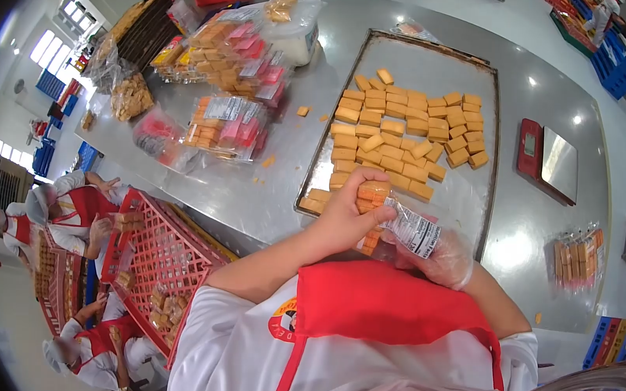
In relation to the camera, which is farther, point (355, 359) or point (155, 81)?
point (155, 81)

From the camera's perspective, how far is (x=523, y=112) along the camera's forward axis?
1.406m

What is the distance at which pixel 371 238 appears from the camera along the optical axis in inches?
11.90

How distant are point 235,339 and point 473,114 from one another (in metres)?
0.508

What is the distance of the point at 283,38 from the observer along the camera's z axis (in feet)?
1.325

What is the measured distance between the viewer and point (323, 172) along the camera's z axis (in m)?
0.390

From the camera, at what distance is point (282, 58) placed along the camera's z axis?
1.383 ft

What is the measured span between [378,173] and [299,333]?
191 mm

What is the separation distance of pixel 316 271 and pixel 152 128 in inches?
16.69

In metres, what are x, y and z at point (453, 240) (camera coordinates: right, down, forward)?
(0.163, 0.053, 0.244)

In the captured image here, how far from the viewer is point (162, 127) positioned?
1.315ft

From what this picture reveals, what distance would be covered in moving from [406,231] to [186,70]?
0.703 metres

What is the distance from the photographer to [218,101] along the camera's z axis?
0.403 metres

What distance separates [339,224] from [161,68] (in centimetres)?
74.7

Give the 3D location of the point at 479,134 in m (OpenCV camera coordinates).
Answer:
(0.302, -0.116, 0.352)

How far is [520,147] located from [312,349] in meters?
0.545

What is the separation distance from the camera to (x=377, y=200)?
0.270 m

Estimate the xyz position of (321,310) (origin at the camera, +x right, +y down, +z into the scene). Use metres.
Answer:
(0.007, 0.115, 0.221)

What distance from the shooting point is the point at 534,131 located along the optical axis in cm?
34.9
